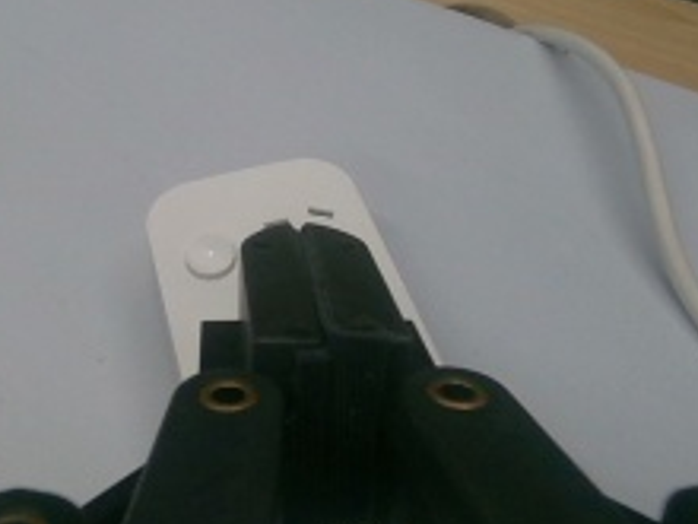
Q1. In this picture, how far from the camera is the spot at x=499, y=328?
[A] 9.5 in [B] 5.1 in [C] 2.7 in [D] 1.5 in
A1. A

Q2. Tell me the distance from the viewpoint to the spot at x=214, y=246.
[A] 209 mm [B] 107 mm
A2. A

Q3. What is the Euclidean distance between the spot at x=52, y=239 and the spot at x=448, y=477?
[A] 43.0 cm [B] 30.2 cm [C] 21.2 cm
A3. C

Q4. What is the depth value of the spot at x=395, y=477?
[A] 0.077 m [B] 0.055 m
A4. A

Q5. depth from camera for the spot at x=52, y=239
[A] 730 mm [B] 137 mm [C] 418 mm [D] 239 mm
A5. D

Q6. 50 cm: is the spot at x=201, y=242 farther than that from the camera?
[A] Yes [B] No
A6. B

